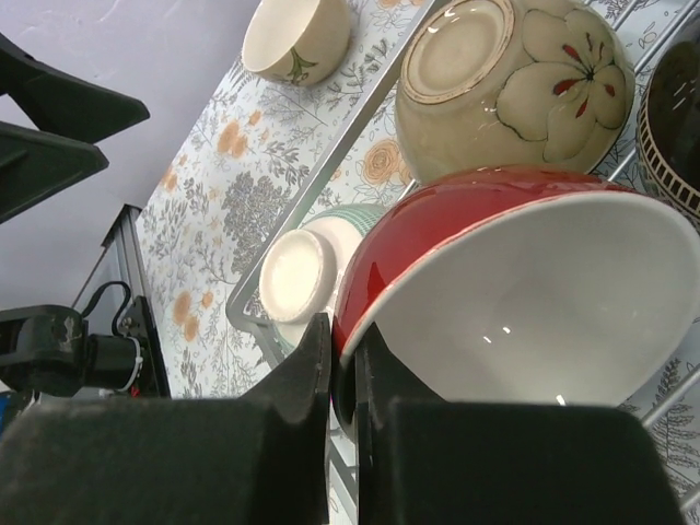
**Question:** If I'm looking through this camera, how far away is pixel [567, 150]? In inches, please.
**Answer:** 6.8 inches.

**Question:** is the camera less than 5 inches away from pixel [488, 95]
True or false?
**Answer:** False.

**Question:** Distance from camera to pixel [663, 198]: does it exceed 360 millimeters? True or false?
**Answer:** False.

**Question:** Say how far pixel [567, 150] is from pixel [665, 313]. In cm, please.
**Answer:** 7.2 centimeters.

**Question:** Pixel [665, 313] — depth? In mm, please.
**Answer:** 139 millimeters.

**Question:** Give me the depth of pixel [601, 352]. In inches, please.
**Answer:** 6.3 inches.

